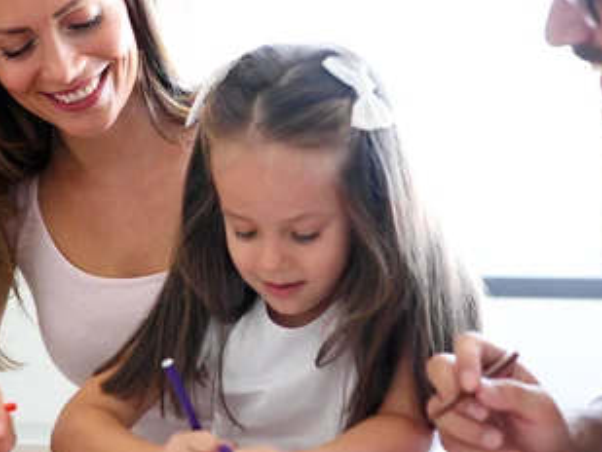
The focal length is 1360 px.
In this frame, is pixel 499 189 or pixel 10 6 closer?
pixel 10 6

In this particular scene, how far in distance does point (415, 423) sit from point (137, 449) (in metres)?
0.28

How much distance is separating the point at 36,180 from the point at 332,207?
0.55 meters

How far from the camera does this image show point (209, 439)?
48.1 inches

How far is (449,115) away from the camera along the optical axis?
3015 millimetres

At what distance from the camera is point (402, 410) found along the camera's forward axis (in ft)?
4.51

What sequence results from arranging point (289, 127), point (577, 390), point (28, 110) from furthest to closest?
point (577, 390), point (28, 110), point (289, 127)

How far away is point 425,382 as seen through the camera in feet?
4.50

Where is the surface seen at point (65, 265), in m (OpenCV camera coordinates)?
(-0.30, 0.05, 1.71)

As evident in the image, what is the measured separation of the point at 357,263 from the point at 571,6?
0.35 meters

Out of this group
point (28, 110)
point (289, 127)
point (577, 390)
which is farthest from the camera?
point (577, 390)

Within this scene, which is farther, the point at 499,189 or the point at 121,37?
the point at 499,189

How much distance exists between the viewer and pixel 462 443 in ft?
4.11

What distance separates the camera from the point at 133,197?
5.77ft

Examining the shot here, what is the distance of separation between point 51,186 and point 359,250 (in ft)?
1.77

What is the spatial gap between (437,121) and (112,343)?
1481mm

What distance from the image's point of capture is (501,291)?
2.97 m

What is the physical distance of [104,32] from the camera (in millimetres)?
1573

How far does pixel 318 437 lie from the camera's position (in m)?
1.45

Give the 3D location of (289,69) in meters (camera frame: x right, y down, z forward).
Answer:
(-0.01, -0.17, 1.43)

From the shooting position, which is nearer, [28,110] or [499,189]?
[28,110]

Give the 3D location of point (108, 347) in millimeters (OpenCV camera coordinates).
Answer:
(-242, 153, 1703)

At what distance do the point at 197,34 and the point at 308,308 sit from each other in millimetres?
1808
